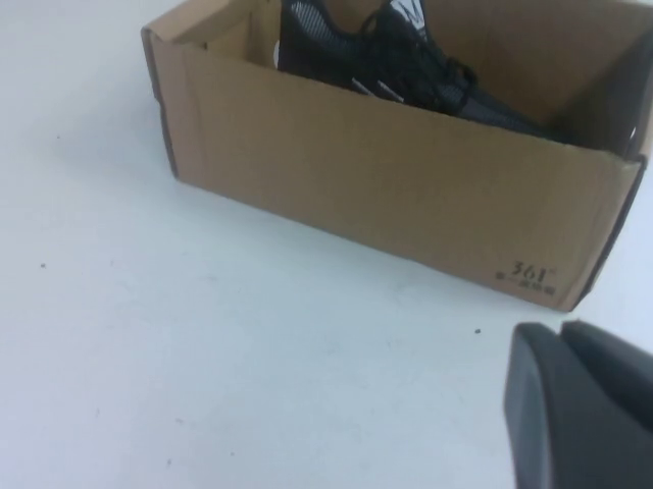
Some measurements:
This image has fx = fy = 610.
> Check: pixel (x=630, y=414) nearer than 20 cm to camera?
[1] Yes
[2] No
[1]
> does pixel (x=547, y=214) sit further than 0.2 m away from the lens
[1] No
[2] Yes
[2]
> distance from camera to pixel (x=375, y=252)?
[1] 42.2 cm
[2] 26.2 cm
[1]
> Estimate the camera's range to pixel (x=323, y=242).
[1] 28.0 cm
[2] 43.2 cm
[2]
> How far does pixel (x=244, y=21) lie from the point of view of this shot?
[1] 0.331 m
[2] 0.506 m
[2]
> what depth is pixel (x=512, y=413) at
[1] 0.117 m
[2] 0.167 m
[1]
